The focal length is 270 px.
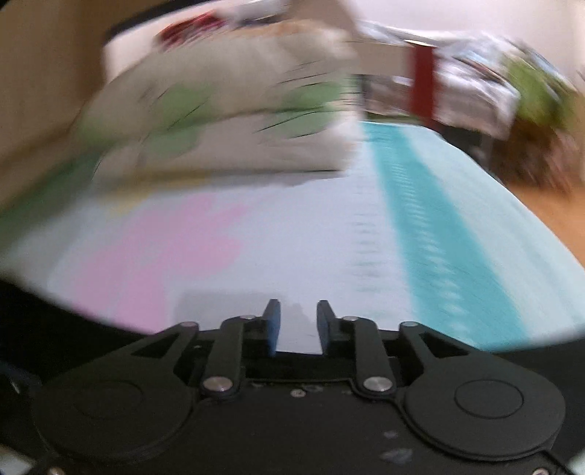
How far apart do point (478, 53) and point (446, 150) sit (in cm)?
118.4

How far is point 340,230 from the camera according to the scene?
293mm

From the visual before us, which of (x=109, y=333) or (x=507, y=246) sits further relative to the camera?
(x=507, y=246)

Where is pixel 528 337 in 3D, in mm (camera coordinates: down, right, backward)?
(72, 184, -156)

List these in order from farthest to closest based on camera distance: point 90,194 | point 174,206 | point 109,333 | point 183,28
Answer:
1. point 183,28
2. point 90,194
3. point 174,206
4. point 109,333

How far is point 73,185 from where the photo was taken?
0.58 m

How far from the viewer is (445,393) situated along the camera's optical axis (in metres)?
0.05

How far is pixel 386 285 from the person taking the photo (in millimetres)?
221

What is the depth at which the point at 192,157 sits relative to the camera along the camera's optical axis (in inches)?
17.50

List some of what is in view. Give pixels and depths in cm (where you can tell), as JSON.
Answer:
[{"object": "white bedspread", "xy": [329, 249], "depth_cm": 26.8}, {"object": "pants", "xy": [44, 318]}]

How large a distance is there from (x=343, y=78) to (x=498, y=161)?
1.21 meters

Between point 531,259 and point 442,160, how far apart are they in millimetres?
301

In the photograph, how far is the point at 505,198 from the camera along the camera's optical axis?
0.35 m

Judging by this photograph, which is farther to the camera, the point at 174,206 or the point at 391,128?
the point at 391,128

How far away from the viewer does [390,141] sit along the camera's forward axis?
56.1cm

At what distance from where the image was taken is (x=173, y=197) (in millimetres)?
400

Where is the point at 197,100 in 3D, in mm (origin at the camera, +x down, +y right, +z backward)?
(-254, -177, -397)

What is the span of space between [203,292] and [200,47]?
408 millimetres
